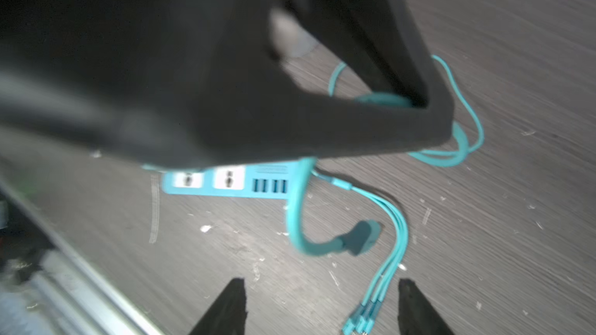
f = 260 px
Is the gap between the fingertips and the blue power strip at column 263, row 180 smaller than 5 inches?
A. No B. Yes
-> A
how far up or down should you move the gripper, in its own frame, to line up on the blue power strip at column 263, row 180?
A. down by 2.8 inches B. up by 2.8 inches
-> A
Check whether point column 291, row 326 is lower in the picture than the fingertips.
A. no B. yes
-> B
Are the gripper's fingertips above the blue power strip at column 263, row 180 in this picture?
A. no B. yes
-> A
